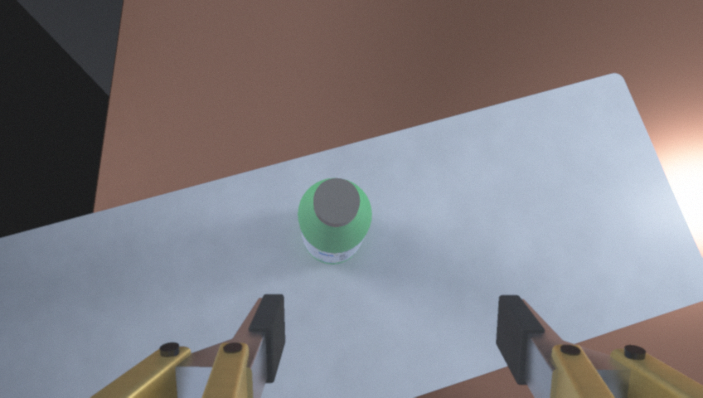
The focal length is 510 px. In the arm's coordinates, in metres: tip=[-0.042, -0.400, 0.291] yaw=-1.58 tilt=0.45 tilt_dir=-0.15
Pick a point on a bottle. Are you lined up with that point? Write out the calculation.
Bottle: pixel (334, 220)
Spot straight below the gripper: (346, 317)
Error right in the image ~ -0.015 m
Error up in the image ~ 0.061 m
Image right, in the arm's axes = (cos(yaw), sin(yaw)) = (cos(-1.58), sin(-1.58)) = (-0.009, -1.000)
Image up, in the arm's axes = (-sin(yaw), cos(yaw)) = (1.000, -0.009)
Move = error right * image right + error up * image up = -0.015 * (-0.009, -1.000) + 0.061 * (1.000, -0.009) = (0.061, 0.014) m
Goal = tip + move = (-0.042, -0.400) + (0.061, 0.014) = (0.019, -0.386) m
Length of the move = sqrt(0.061**2 + 0.014**2) = 0.063 m
Lined up (within 0.02 m)? 0.063 >= 0.02, so no
